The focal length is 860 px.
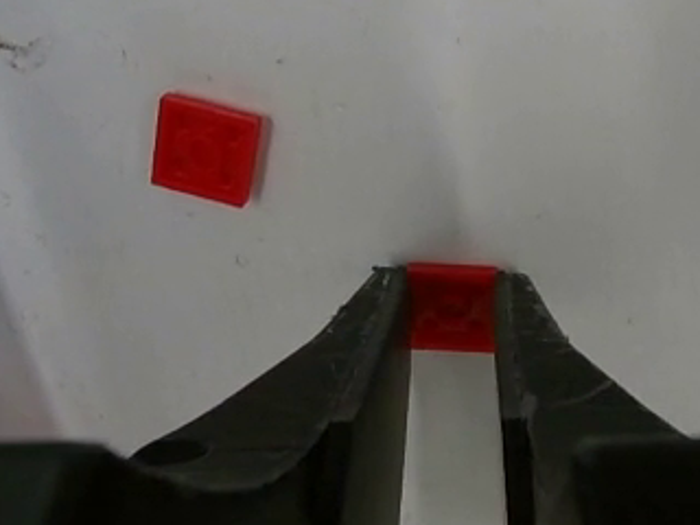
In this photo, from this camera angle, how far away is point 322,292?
0.156 meters

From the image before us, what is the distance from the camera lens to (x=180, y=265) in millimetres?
159

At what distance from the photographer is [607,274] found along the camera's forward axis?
5.63 inches

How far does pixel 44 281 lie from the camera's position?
0.167 metres

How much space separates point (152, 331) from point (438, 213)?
6.0cm

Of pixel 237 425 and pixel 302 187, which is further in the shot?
pixel 302 187

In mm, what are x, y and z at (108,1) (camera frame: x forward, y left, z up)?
(138, 37, 41)

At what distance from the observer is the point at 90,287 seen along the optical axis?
0.166 meters

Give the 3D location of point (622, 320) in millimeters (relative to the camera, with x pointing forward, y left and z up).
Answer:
(147, -48, -10)

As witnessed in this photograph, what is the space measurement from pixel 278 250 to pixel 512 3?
59 millimetres

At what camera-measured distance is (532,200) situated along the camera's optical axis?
0.139m

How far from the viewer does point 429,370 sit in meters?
0.159

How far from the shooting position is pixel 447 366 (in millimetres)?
158

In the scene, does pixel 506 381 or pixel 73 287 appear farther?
pixel 73 287

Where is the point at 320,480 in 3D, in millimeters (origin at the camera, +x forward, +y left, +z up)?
(72, 2, -18)

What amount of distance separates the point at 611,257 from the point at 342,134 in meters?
0.050

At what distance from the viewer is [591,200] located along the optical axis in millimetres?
137

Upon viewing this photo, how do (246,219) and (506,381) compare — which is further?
(246,219)

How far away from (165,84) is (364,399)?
7.4 centimetres

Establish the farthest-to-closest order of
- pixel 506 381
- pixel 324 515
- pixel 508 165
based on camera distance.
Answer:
pixel 508 165 → pixel 506 381 → pixel 324 515

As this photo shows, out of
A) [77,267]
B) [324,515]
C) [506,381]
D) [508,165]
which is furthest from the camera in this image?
[77,267]

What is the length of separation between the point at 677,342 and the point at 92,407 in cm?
11.3

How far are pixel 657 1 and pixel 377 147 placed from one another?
1.96 inches
